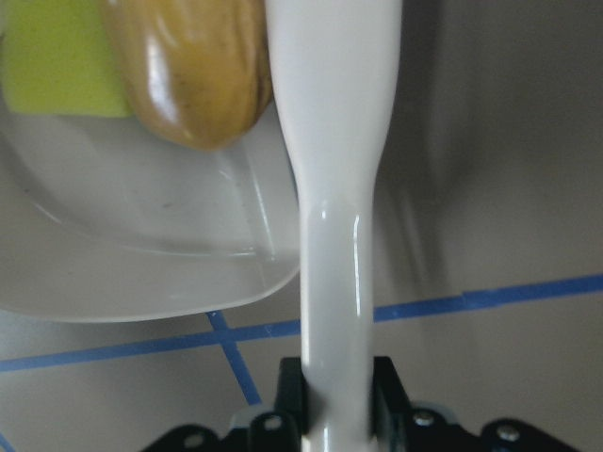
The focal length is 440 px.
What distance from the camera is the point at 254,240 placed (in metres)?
0.218

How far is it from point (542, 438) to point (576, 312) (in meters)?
0.135

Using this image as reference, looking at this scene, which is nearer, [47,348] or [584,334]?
[584,334]

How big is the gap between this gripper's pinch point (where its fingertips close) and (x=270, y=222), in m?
0.084

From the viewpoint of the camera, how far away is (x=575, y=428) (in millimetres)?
249

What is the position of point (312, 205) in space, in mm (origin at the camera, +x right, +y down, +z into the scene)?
(2, -5, 134)

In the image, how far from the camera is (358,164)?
0.432 ft

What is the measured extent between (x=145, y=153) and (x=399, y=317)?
0.506ft

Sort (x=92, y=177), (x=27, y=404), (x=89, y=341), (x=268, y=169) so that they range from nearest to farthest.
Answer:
(x=268, y=169)
(x=92, y=177)
(x=89, y=341)
(x=27, y=404)

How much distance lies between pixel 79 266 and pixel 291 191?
0.123 meters

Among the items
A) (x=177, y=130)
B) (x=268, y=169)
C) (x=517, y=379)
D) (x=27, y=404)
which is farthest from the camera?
(x=27, y=404)

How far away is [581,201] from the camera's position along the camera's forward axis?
0.191 m

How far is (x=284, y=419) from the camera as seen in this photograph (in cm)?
11.1

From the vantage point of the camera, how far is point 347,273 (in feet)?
0.438

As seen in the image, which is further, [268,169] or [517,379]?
[517,379]

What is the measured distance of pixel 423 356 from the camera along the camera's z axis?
0.800 ft

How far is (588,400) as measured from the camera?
9.39 inches

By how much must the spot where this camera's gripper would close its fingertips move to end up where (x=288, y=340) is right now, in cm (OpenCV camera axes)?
(-2.2, 0.8, 9.3)

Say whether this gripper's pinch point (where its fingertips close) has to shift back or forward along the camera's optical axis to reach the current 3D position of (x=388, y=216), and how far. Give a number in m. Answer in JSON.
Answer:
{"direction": "forward", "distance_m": 0.049}

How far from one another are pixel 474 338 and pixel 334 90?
167 mm

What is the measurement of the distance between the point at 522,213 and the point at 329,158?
0.374ft

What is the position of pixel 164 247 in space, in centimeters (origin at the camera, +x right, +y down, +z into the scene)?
(-7.6, 1.3, 23.2)

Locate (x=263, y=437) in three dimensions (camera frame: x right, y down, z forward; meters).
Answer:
(-0.011, 0.052, 0.106)

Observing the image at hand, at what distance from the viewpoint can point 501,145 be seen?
18.5 cm

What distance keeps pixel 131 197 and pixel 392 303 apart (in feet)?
0.478

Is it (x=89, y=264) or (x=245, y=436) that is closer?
(x=245, y=436)

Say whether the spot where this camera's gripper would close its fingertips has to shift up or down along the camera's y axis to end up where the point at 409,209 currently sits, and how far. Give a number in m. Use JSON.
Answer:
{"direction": "up", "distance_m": 0.066}
